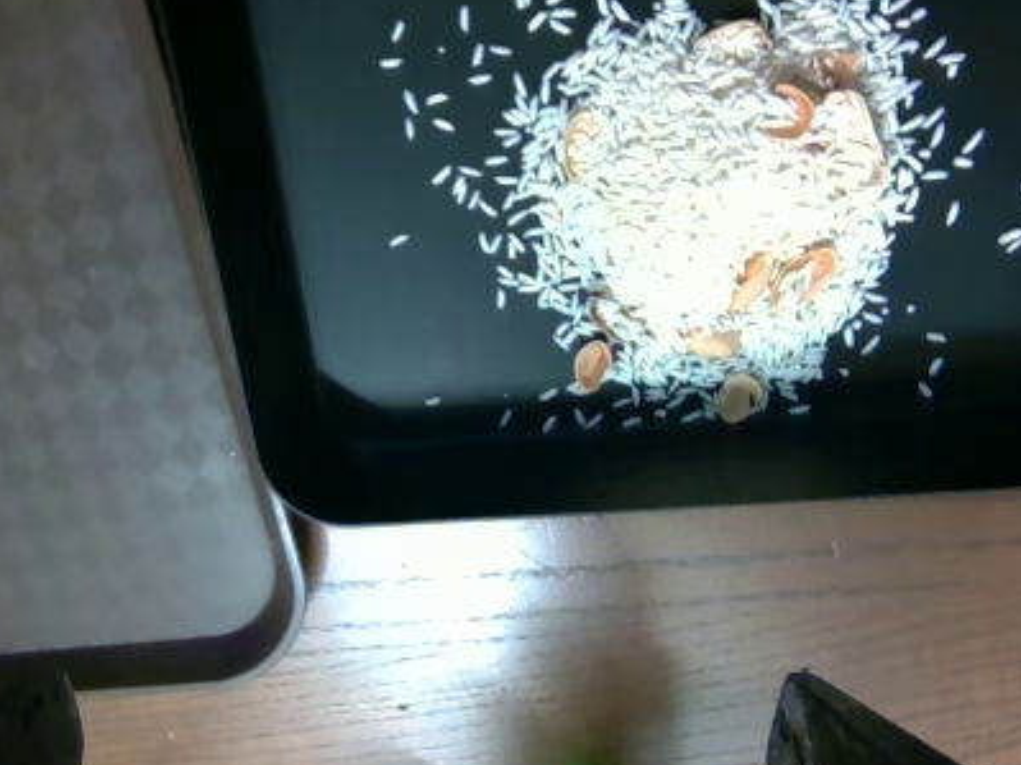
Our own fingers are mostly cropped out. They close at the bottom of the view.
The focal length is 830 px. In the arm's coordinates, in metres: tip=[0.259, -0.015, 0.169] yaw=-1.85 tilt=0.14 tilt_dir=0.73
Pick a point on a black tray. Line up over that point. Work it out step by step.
Black tray: pixel (374, 331)
Where the gripper would land: (488, 356)
Gap right in the picture ≈ -0.036 m
Gap up in the picture ≈ 0.007 m
Picture right, in the arm's axes = (cos(yaw), sin(yaw)) = (cos(-1.85), sin(-1.85)) = (-0.276, -0.961)
Picture up, in the arm's axes = (-sin(yaw), cos(yaw)) = (0.961, -0.276)
Move = gap right × picture right + gap up × picture up = -0.036 × (-0.276, -0.961) + 0.007 × (0.961, -0.276) = (0.017, 0.033) m
Goal = tip + move = (0.259, -0.015) + (0.017, 0.033) = (0.276, 0.018) m
Length of the move = √(0.017² + 0.033²) = 0.037 m
Lined up before moving (within 0.02 m)? 0.037 ≥ 0.02, so no
